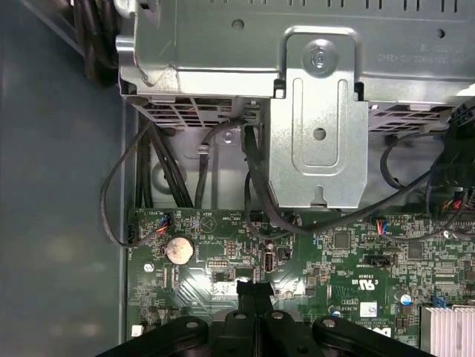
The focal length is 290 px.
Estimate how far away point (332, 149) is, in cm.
14.3
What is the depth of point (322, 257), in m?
0.23
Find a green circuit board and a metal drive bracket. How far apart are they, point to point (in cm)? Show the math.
Green circuit board: pixel (344, 271), depth ≈ 22.7 cm
Metal drive bracket: pixel (317, 134), depth ≈ 14.4 cm
Difference across the image ≈ 10.3 cm
Depth difference = 22.7 - 14.4 = 8.3 cm
Straight-line distance = √(difference across the image² + depth difference²) = √(10.3² + 8.3²) = 13.2 cm
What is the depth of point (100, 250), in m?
0.18
